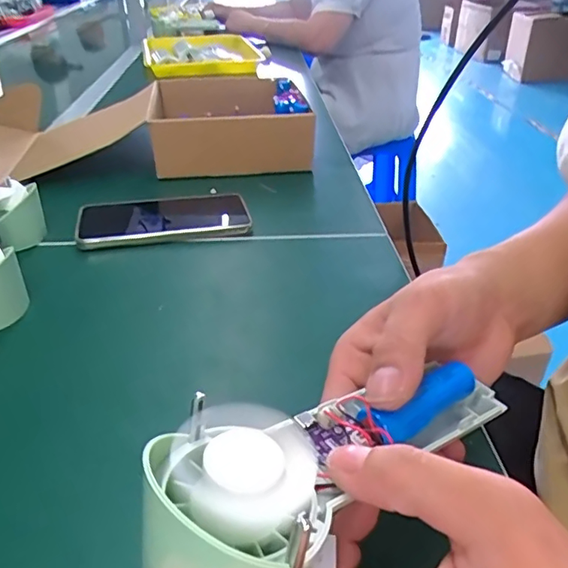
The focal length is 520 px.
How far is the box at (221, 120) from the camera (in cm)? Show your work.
Edges: (148, 129), (315, 121)
True size across the line of sight ≈ 22.0 cm
Size in pixels = √((315 - 148)² + (129 - 121)²) = 167 px
Distance from the camera = focal length × true size / size in pixels = 520 × 22.0 / 167 = 68.5 cm
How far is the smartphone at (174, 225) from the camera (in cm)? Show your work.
Edges: (75, 228), (249, 212)
True size across the line of sight ≈ 17.5 cm
Size in pixels = √((249 - 75)² + (228 - 212)²) = 175 px
Distance from the camera = focal length × true size / size in pixels = 520 × 17.5 / 175 = 52.0 cm
